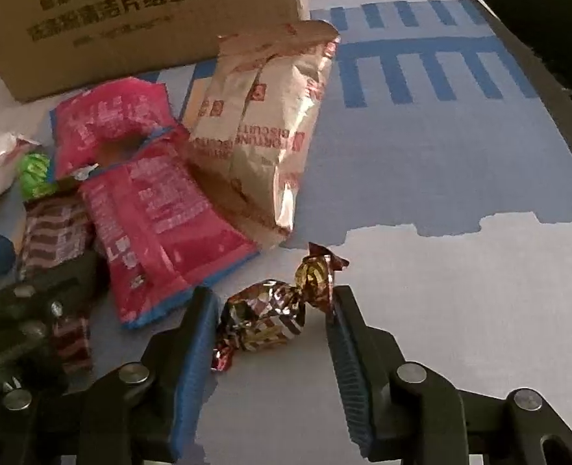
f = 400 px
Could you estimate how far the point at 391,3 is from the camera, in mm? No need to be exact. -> 242
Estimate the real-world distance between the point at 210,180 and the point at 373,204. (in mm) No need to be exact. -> 64
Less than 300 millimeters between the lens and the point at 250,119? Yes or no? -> Yes.
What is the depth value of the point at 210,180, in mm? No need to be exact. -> 151
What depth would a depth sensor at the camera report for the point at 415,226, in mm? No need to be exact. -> 145
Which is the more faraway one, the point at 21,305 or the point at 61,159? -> point at 61,159
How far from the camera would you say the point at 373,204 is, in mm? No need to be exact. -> 154
